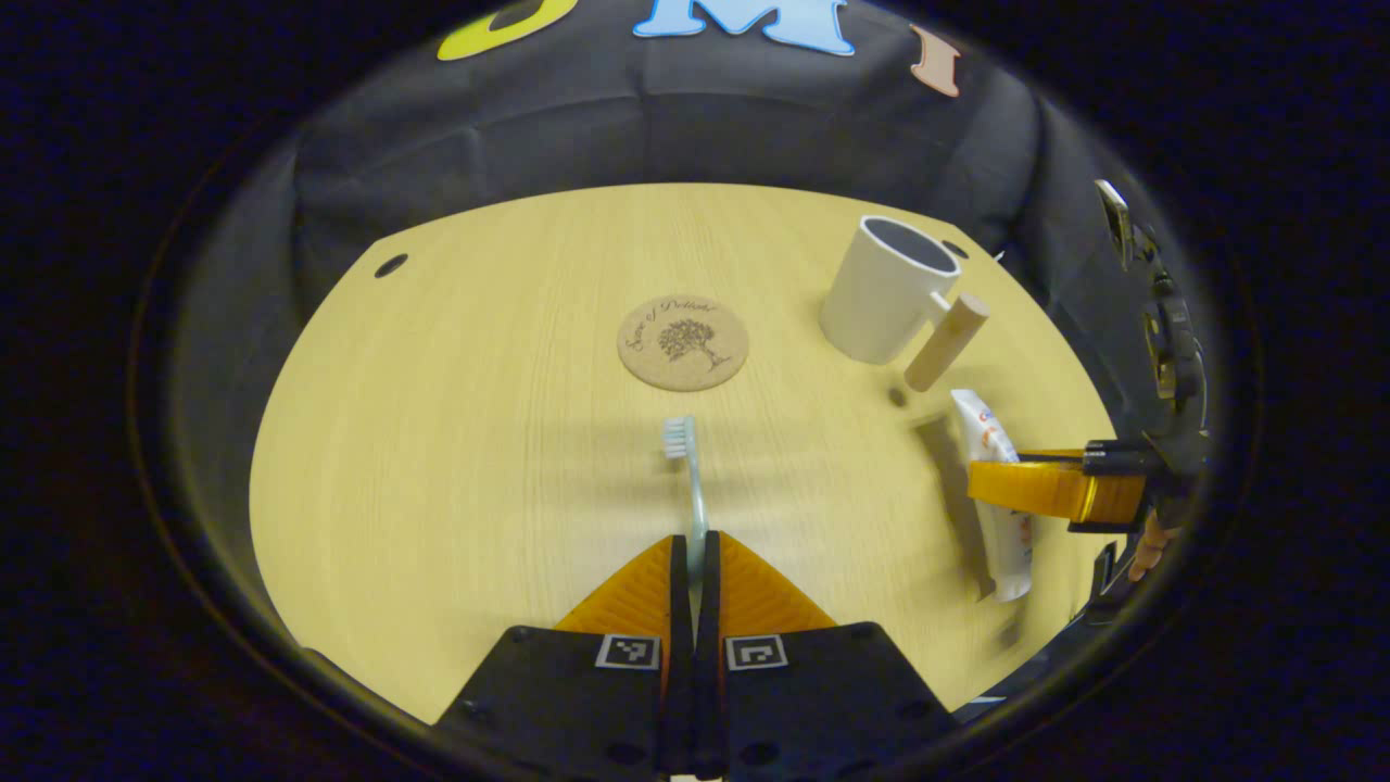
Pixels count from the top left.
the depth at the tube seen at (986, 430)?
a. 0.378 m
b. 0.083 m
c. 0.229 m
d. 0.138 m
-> d. 0.138 m
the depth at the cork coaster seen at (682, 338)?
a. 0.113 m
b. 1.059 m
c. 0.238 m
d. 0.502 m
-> c. 0.238 m
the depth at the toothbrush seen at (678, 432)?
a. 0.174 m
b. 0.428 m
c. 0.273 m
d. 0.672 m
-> a. 0.174 m
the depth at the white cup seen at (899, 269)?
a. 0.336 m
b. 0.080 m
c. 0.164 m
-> c. 0.164 m
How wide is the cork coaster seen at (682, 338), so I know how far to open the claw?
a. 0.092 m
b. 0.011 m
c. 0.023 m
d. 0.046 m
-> a. 0.092 m
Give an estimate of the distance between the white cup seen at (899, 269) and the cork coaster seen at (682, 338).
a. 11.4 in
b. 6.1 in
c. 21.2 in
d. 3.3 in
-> b. 6.1 in
